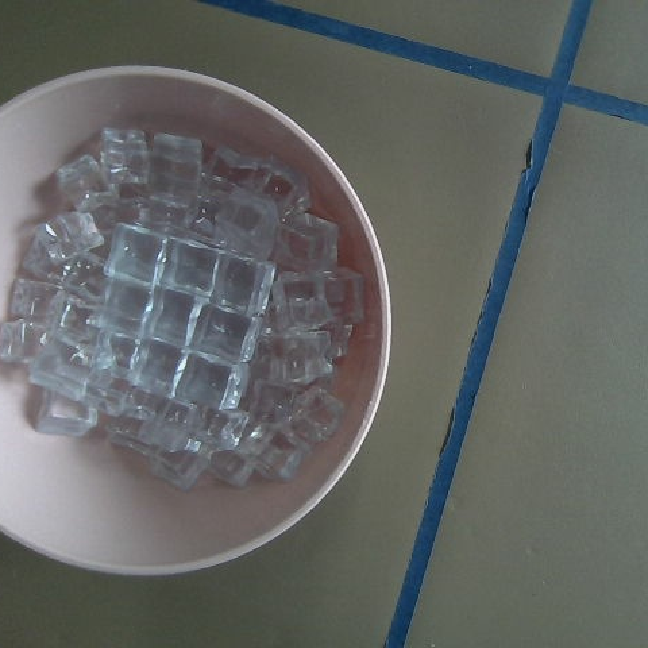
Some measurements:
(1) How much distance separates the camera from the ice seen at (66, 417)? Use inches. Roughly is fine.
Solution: 12in
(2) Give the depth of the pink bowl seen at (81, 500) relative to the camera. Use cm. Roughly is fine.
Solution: 29cm
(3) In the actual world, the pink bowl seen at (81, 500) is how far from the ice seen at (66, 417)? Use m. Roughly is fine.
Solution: 0.04m
